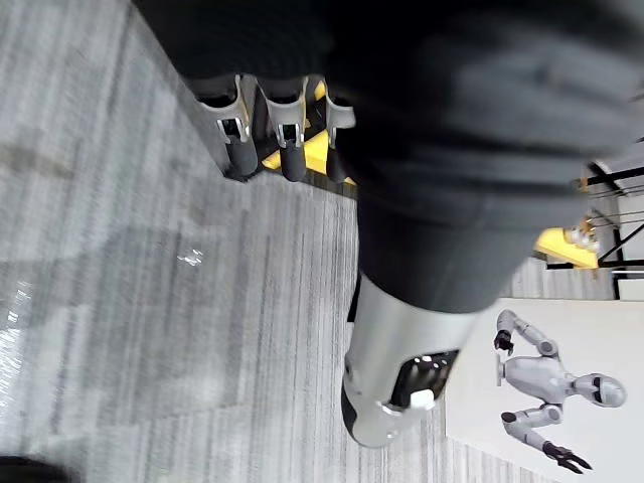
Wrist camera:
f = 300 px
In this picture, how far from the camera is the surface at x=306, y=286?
I'd estimate 685 mm.

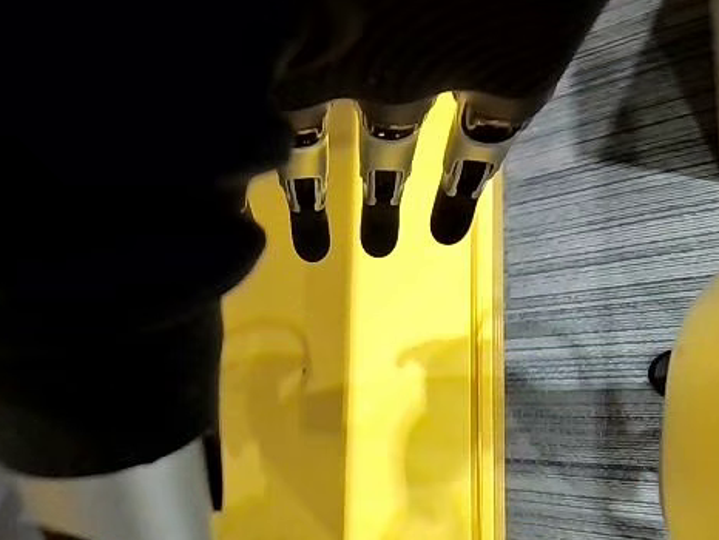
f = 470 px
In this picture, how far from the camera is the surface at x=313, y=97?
I'd estimate 68 mm.

